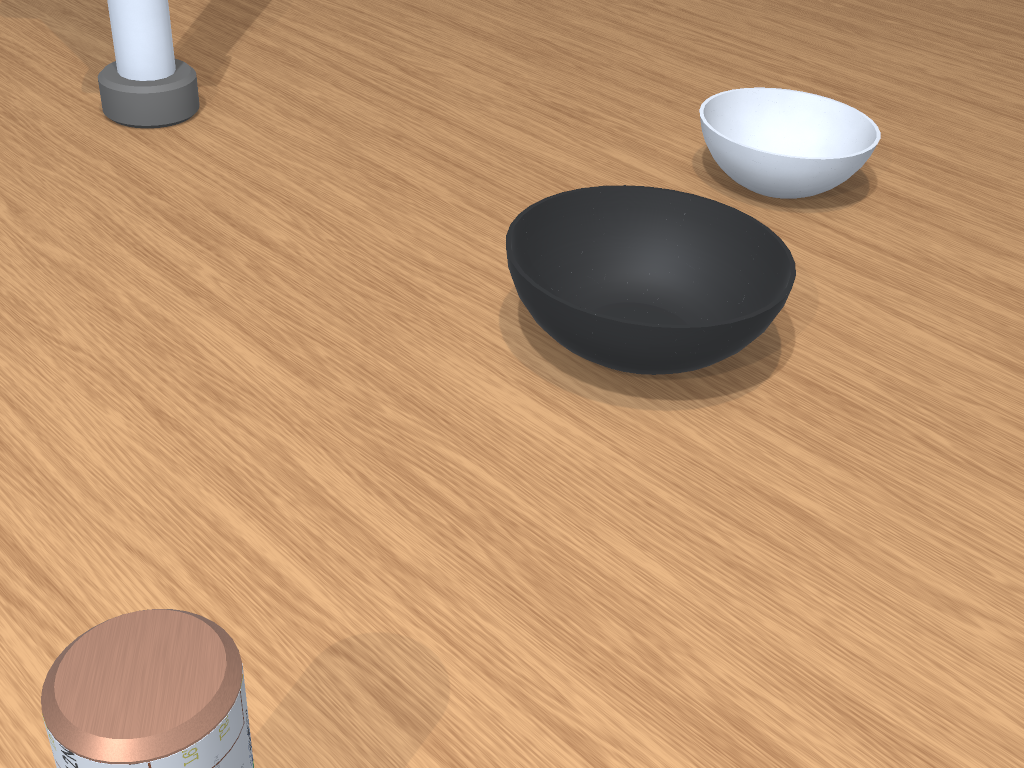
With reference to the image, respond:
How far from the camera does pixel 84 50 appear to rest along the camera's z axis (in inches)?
41.34

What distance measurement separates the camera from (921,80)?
1.122 meters

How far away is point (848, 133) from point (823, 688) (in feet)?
1.806

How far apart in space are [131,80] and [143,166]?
0.092 metres

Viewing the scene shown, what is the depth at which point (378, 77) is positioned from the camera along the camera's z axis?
104.0 centimetres

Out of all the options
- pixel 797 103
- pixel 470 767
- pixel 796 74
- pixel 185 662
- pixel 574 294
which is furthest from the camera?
pixel 796 74

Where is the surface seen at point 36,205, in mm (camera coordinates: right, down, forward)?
(-334, -125, 803)

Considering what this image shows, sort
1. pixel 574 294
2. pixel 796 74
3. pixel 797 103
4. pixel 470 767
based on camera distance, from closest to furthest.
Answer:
pixel 470 767, pixel 574 294, pixel 797 103, pixel 796 74

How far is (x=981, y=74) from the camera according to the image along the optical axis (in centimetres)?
114.7

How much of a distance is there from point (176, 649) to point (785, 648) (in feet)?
0.958

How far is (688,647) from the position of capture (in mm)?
508

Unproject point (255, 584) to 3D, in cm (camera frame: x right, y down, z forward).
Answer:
(-11.7, 9.2, 52.2)

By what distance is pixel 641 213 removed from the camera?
750 millimetres

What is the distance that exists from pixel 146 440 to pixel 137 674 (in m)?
0.308

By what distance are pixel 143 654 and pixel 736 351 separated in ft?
1.363

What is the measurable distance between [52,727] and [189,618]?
4.6 cm

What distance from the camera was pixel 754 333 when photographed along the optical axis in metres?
0.638

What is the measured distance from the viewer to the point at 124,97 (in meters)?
0.901

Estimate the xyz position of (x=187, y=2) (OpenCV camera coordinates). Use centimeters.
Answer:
(-33.4, -39.3, 117.7)

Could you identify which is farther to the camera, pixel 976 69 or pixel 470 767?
pixel 976 69

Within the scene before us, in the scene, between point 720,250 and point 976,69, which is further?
point 976,69

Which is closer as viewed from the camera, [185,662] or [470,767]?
[185,662]

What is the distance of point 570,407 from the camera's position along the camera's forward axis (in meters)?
0.648
